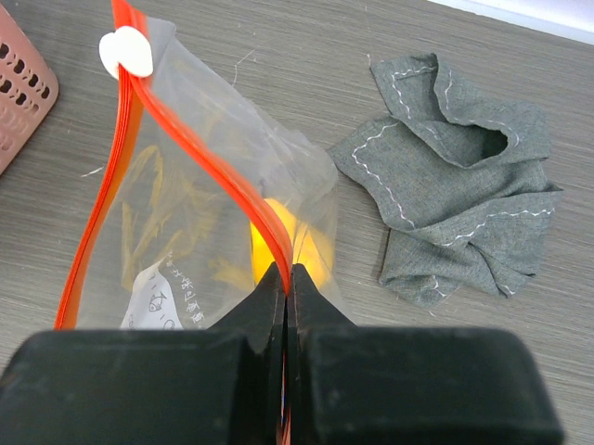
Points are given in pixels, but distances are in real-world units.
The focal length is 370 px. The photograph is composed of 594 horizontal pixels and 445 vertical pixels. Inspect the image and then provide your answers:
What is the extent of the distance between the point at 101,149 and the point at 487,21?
497mm

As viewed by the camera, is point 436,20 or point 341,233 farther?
point 436,20

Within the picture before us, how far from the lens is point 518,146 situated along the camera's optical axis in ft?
1.142

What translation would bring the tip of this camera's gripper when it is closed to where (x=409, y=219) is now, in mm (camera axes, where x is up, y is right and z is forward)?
(26, 125, 230)

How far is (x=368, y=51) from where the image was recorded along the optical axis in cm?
44.2

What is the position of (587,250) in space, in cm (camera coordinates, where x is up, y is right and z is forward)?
(-2.7, 33.7, 41.0)

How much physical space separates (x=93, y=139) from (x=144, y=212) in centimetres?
10.5

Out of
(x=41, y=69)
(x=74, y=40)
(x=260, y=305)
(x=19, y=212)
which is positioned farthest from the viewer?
(x=74, y=40)

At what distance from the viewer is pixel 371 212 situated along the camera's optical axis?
0.403m

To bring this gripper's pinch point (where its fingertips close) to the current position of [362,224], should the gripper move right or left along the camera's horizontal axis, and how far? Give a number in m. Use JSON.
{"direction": "right", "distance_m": 0.079}

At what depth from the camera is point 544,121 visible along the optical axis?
39.2cm

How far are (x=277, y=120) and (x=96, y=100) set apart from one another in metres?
0.204

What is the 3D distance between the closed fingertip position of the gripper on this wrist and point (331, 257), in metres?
0.245

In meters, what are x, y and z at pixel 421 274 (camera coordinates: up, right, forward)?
(-0.047, 0.127, 0.356)

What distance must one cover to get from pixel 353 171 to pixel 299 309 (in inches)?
12.83

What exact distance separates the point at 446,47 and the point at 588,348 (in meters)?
0.382

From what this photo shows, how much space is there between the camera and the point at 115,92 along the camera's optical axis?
1.348 ft

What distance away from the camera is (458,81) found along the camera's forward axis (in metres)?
0.426

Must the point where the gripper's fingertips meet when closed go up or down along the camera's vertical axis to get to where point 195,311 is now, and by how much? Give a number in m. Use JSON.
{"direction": "down", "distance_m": 0.068}

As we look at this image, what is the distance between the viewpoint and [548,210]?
37.6cm

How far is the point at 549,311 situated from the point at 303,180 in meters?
0.305

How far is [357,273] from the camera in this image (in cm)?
38.9

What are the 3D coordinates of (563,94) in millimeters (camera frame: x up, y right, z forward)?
(165, 338, 448)

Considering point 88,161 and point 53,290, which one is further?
point 88,161

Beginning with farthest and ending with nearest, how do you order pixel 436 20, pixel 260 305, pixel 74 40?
1. pixel 436 20
2. pixel 74 40
3. pixel 260 305

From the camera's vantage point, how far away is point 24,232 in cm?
37.5

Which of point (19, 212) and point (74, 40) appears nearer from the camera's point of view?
point (19, 212)
